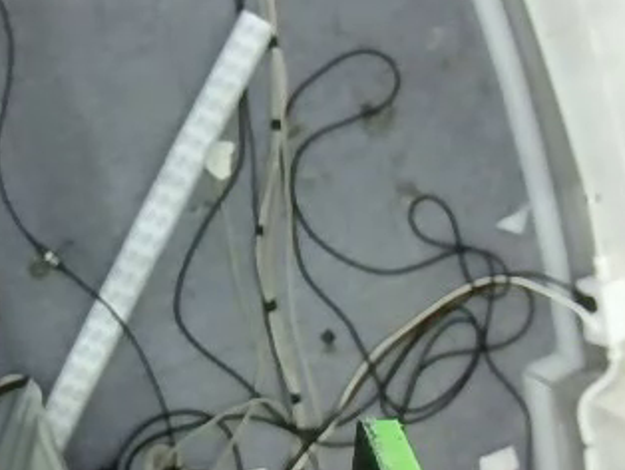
The point at [484, 126] is at a depth of 1.35 m.
The range from the camera to the point at [365, 122] is 1.28 m.
The point at [114, 52] has a depth from the camera of 1.15 m.
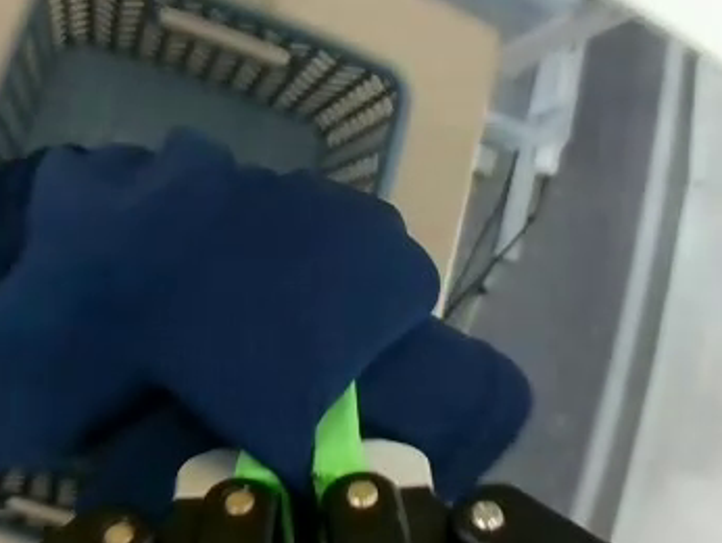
The point at [608, 67] is at a depth of 1.74 m.
The range from the camera to the point at [693, 291] is 1.61 m.
The point at [549, 481] has a depth from the camera of 1.62 m.
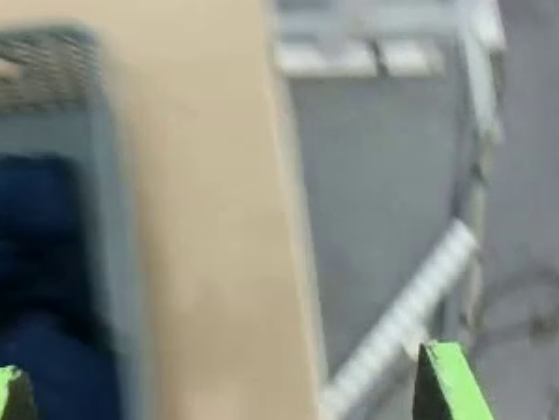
The point at [471, 14] is at a depth of 1.39 m.
The range from the camera to the point at [432, 158] is 1.43 m.
The point at [299, 310] has a depth from the camera of 0.49 m.
